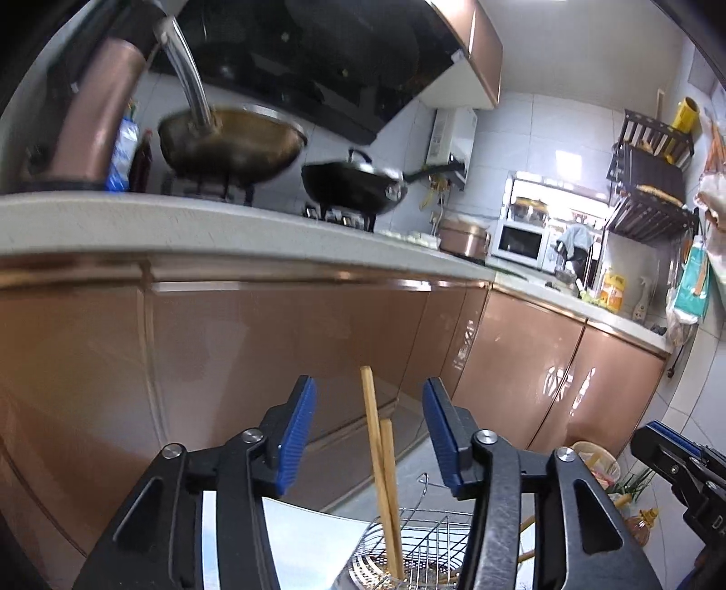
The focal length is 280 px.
* **camera depth of point column 306, row 123:** 80.5 centimeters
* **depth at point column 579, row 450:** 77.1 centimeters
* **front-most of point column 345, row 178, point column 606, row 252:** point column 345, row 178
* **camera range to point column 522, row 134:** 134.9 centimeters
* **camera range to point column 322, row 459:** 52.8 centimeters
* **depth of point column 272, row 436:** 8.0 centimeters
* **Euclidean distance point column 272, row 436 to point column 522, row 134:** 201.1 centimeters
